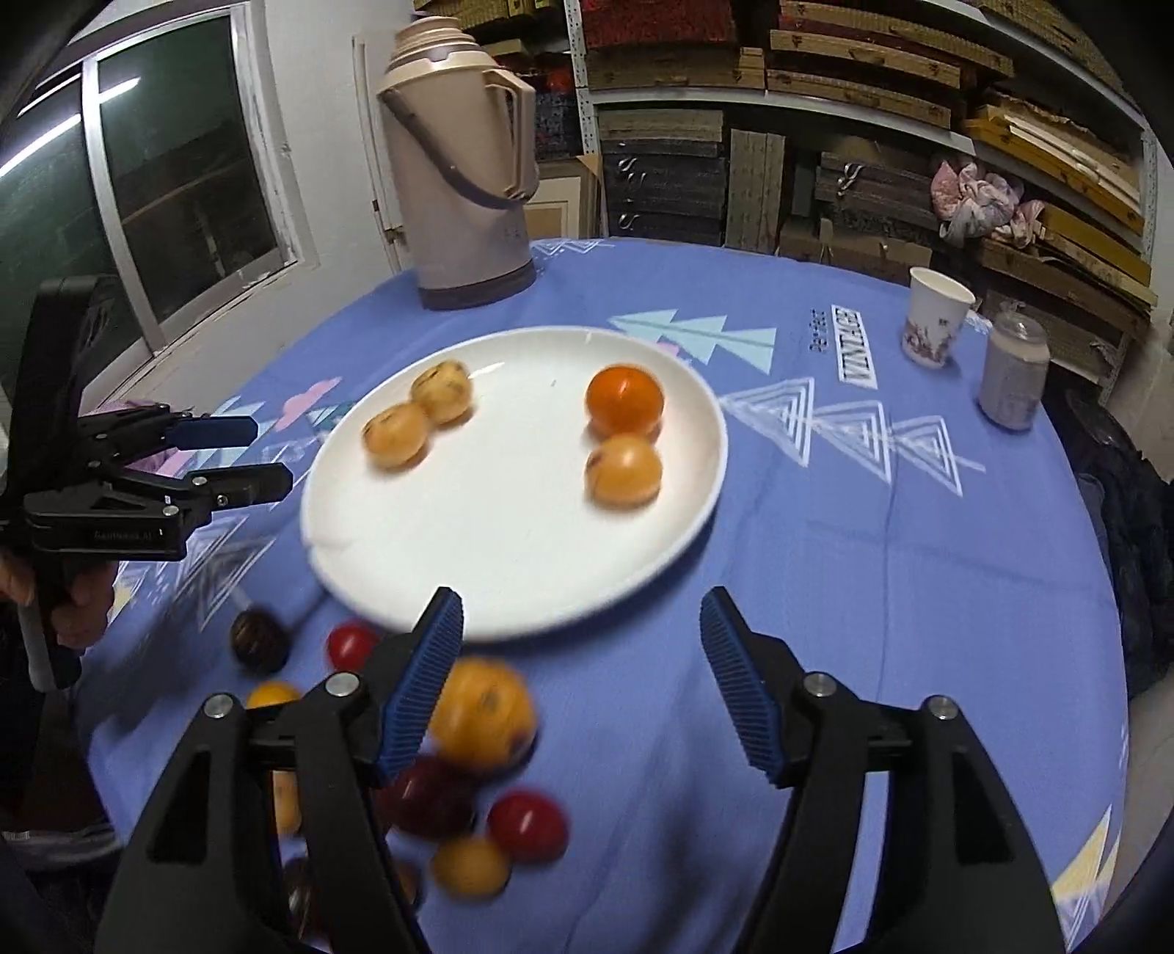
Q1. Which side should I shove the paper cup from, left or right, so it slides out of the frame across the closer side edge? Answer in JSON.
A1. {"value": "left"}

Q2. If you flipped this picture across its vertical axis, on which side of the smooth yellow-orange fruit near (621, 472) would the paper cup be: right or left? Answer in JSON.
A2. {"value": "left"}

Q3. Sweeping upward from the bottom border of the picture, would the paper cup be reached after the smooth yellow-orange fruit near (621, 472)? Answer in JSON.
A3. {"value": "yes"}

